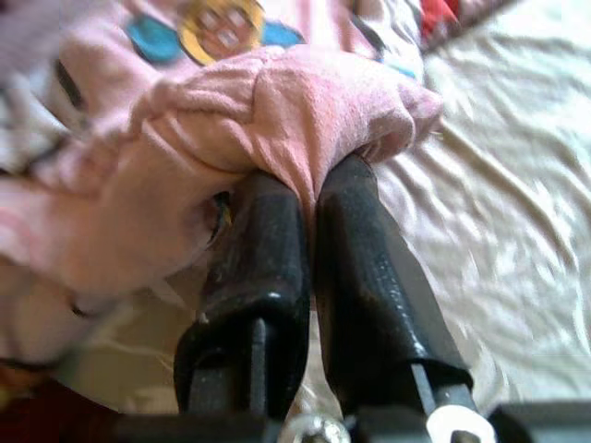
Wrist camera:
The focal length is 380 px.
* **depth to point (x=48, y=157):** 25.1 centimeters
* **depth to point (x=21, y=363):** 25.6 centimeters
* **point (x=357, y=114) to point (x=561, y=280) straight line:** 27.6 centimeters
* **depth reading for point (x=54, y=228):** 23.5 centimeters
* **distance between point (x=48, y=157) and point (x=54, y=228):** 5.3 centimeters
